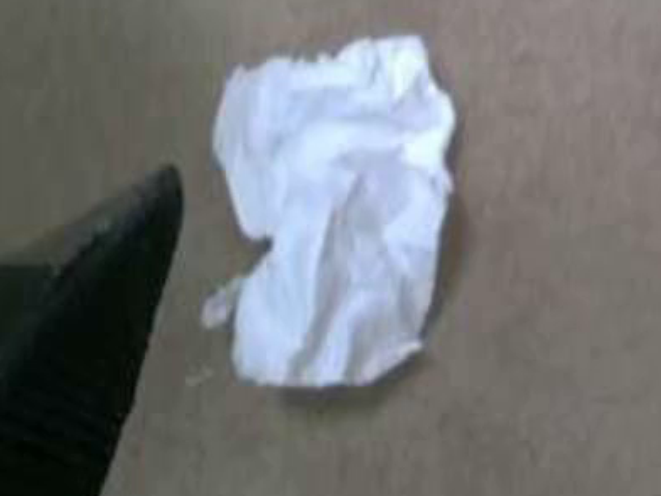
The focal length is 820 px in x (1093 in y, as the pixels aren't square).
Between pixel (331, 189) and pixel (117, 321), the one closer to the camera is pixel (117, 321).
By my estimate, the crumpled white tissue at (338, 210) is 10.5 in from the camera.
The distance from the camera to pixel (636, 34) is 11.6 in.
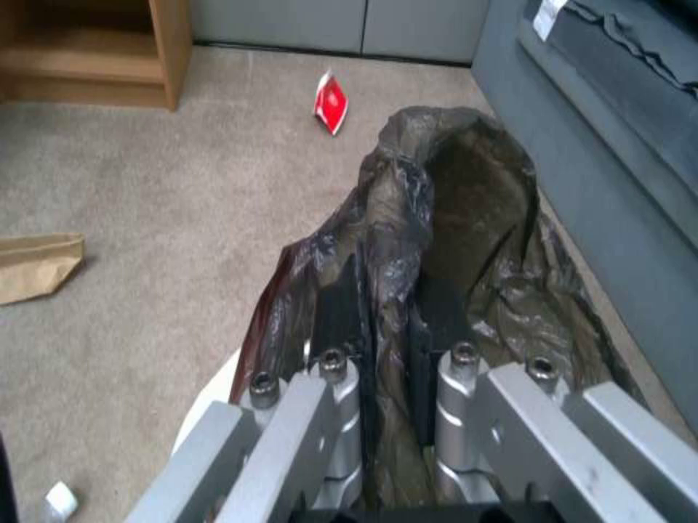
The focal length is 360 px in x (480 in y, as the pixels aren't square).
Between pixel (46, 213) and pixel (150, 460), the one closer to the camera is pixel (150, 460).
By my estimate, pixel (108, 387) is 20.9 in from the camera.
The distance from the camera to pixel (74, 319) is 22.8 in.
